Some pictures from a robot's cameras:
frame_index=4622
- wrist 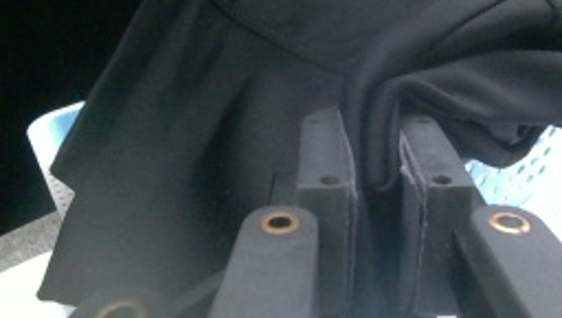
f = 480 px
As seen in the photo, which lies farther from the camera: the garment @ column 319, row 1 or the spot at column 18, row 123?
the spot at column 18, row 123
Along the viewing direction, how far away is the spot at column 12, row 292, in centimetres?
31 cm
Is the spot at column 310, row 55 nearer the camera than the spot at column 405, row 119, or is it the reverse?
the spot at column 405, row 119
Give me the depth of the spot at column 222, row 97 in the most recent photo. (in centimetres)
18 cm
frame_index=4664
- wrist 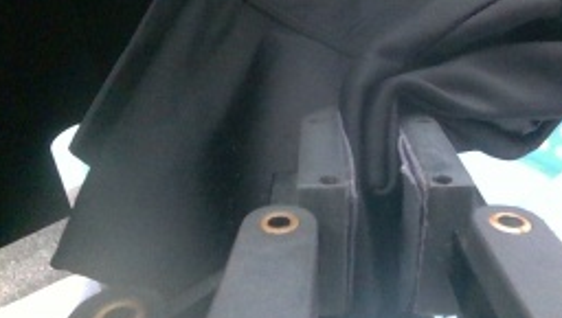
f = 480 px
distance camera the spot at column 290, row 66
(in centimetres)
18 cm
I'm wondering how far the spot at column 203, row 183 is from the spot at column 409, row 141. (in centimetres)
11 cm
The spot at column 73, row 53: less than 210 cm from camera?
yes
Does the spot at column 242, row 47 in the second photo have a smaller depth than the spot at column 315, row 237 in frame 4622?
no
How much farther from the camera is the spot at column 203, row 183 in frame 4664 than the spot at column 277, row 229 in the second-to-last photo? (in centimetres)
11 cm
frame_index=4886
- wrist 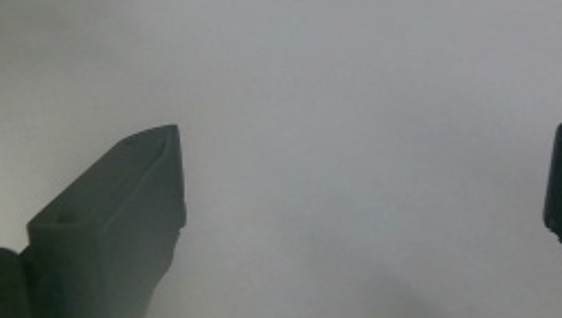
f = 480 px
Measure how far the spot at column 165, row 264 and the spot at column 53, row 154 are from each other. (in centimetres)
14 cm
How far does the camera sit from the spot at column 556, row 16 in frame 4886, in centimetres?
22 cm
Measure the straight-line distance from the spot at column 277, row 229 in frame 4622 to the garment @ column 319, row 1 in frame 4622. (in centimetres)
12 cm
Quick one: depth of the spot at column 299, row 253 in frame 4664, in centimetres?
7 cm
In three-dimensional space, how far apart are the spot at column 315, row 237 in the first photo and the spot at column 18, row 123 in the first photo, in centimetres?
106 cm
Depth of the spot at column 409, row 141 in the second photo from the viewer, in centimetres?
9 cm
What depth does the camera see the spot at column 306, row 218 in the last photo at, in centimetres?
17 cm
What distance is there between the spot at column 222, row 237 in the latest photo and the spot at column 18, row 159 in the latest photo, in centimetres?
10 cm
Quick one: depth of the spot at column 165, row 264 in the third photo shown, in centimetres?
9 cm
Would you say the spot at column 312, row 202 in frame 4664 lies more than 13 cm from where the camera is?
no
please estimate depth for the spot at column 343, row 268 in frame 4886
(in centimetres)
16 cm
